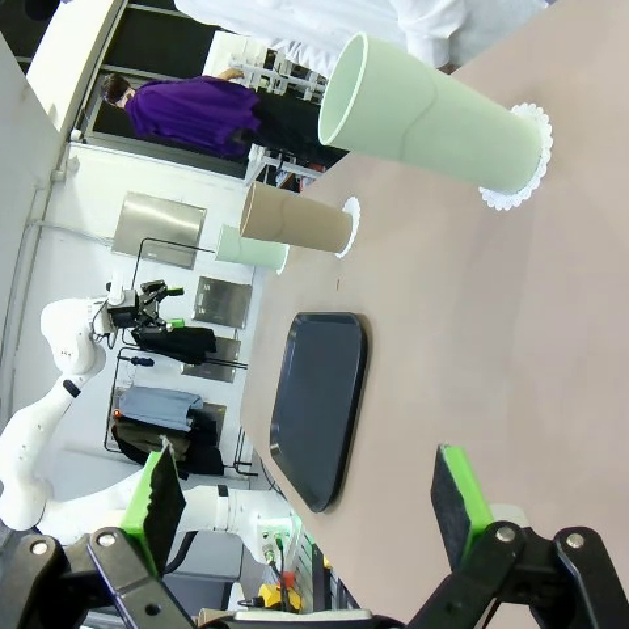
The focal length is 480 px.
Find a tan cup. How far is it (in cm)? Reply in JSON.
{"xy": [277, 215], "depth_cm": 65.1}
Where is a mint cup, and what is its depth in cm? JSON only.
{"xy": [391, 108], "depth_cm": 27.7}
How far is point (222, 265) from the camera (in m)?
4.44
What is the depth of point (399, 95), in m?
0.27
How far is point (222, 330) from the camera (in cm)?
442.8
